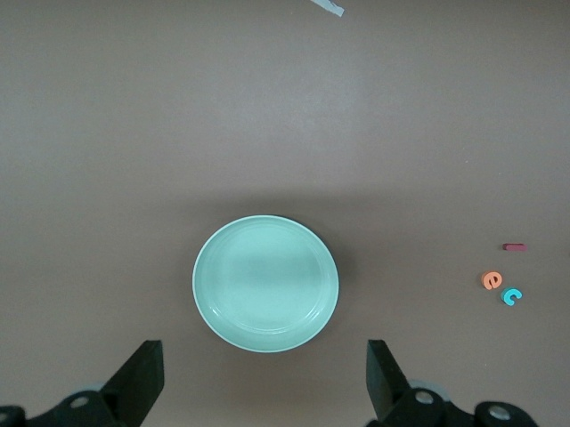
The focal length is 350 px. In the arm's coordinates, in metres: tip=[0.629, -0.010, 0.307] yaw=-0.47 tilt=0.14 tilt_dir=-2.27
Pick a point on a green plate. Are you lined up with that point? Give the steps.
Green plate: at (265, 277)
Where the gripper would land: (287, 212)
Offset right in the image ≈ -0.031 m
Offset up in the image ≈ -0.091 m
Image right, in the arm's axes = (cos(yaw), sin(yaw)) = (cos(-0.47), sin(-0.47)) = (0.892, -0.453)
Image up, in the arm's axes = (-sin(yaw), cos(yaw)) = (0.453, 0.892)
Move = offset right × image right + offset up × image up = -0.031 × (0.892, -0.453) + (-0.091) × (0.453, 0.892) = (-0.069, -0.067) m
Target = tip + move = (0.629, -0.010) + (-0.069, -0.067) = (0.560, -0.077) m
Distance to move = √((-0.069)² + (-0.067)²) = 0.096 m
Lined up (within 0.02 m)? 0.096 ≥ 0.02, so no
